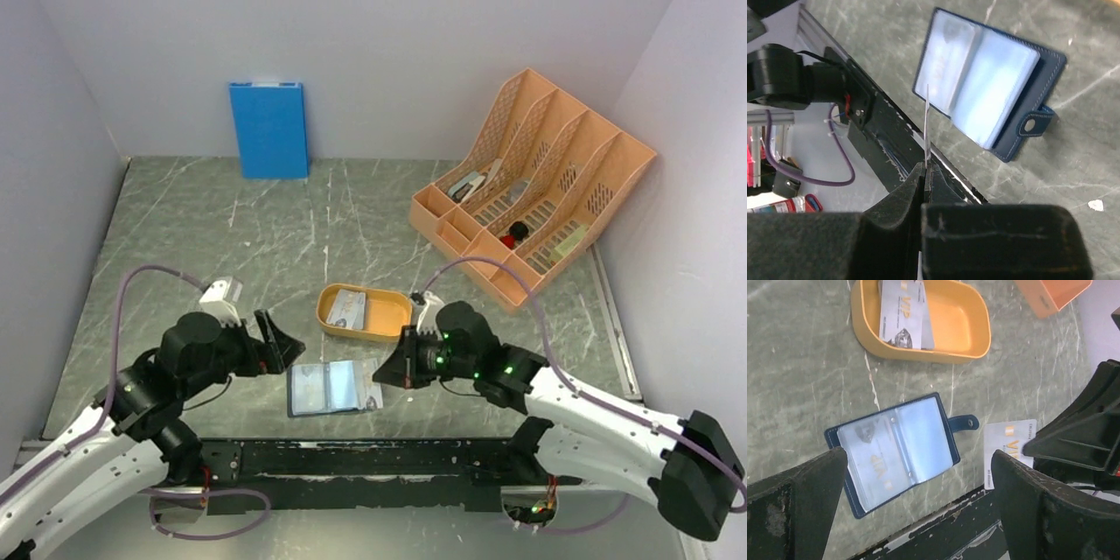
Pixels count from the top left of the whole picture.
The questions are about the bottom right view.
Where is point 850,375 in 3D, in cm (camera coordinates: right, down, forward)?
(-9.3, -5.1, 28.1)

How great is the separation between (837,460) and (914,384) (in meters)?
0.21

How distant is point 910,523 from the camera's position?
31.1 centimetres

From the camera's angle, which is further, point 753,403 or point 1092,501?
point 753,403

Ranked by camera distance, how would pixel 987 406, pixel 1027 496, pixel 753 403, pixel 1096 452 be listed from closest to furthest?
pixel 1027 496, pixel 753 403, pixel 1096 452, pixel 987 406

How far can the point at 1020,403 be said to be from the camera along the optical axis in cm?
46.2

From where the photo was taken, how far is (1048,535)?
0.08 m

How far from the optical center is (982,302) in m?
0.36

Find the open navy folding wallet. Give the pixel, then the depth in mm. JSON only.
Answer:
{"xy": [895, 449], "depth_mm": 295}

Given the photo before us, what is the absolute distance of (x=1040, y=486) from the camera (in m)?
0.09

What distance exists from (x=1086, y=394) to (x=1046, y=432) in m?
0.06

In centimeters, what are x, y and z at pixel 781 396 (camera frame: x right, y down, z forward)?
(-14.7, -2.2, 23.9)

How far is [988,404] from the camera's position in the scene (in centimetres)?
41.1

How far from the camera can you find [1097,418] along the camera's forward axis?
24.3 cm

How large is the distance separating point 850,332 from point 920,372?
100mm

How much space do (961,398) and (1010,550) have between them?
27.9cm

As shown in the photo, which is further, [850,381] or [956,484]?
[956,484]

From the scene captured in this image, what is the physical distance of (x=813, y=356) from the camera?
0.26m
